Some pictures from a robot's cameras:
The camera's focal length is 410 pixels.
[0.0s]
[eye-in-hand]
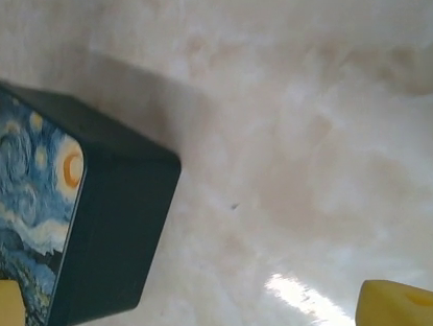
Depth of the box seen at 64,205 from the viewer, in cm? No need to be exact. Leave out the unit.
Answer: 23
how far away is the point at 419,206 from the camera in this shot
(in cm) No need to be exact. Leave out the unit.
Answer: 19
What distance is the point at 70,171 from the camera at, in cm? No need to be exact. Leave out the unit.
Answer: 23
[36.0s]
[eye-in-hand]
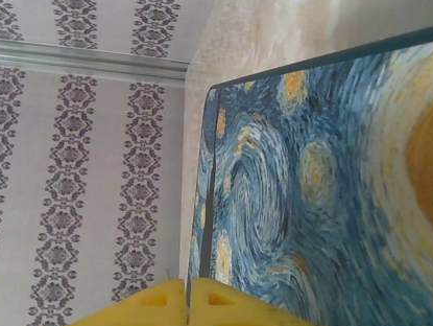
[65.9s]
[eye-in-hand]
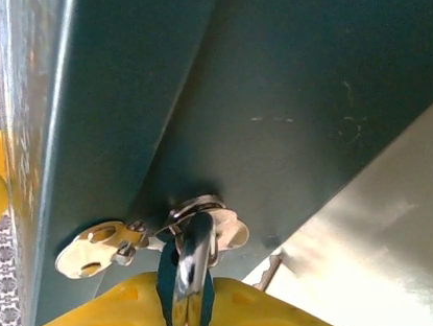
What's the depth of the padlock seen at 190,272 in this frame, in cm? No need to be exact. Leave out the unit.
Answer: 7
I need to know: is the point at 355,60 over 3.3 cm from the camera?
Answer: yep
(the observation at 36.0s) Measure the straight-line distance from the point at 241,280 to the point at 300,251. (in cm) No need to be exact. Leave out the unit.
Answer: 4
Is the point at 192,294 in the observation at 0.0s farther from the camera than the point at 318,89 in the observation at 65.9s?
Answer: yep
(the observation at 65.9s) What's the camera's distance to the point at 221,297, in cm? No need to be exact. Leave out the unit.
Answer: 8
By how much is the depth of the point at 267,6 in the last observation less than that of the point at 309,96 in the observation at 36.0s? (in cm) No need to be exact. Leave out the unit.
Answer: 5
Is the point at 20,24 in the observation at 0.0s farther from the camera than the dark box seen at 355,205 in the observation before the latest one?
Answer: yep
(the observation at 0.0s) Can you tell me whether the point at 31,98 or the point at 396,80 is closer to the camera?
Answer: point at 396,80
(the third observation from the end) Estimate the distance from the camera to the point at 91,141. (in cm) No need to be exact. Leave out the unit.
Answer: 22
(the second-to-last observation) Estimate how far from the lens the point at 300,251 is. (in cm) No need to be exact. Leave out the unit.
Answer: 10
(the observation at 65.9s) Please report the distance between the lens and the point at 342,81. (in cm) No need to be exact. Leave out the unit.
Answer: 6
